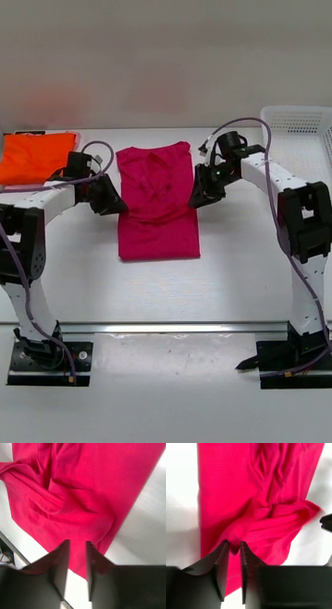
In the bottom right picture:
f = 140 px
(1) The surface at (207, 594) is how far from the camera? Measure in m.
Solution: Somewhere near 0.057 meters.
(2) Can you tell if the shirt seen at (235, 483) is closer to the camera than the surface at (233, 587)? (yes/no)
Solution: yes
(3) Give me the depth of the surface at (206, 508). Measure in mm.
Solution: I'd say 166 millimeters.
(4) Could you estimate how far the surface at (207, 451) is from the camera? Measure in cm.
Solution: That's 13.9 centimeters.
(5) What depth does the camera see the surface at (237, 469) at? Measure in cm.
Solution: The surface at (237, 469) sits about 17.0 centimeters away.
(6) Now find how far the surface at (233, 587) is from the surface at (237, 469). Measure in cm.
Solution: Around 19.3 centimeters.
